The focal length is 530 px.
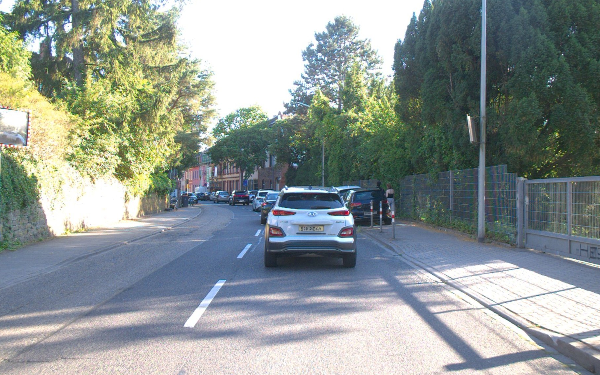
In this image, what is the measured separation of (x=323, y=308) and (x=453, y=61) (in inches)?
413

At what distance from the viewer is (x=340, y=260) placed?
10158mm

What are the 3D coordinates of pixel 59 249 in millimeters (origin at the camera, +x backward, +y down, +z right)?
(-13944, 1545, -6277)

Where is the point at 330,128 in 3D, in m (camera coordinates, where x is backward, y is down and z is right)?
(-41.07, -4.38, 2.37)

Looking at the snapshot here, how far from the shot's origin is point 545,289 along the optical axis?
7.77 metres

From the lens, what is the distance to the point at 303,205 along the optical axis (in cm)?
981

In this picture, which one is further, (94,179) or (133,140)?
(133,140)

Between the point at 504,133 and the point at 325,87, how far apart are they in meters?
35.0

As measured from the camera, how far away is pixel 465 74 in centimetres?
1638

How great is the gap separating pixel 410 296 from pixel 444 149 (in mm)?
10926

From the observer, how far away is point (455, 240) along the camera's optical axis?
14.4 meters

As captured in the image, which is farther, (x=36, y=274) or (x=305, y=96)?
(x=305, y=96)

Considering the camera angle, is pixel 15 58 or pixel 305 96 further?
pixel 305 96

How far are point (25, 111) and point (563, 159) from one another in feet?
51.7

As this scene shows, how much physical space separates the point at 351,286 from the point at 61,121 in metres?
12.6

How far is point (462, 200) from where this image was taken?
1937cm

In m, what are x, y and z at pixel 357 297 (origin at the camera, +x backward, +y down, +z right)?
(-7.52, 1.49, 0.81)

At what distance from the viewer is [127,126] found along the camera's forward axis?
929 inches

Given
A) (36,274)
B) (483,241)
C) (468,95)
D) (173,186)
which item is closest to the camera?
(36,274)

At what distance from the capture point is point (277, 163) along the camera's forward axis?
6472 centimetres

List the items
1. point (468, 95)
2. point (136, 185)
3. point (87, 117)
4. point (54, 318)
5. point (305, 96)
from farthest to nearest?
point (305, 96)
point (136, 185)
point (87, 117)
point (468, 95)
point (54, 318)

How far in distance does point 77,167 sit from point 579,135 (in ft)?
55.8

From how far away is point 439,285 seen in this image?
8578mm
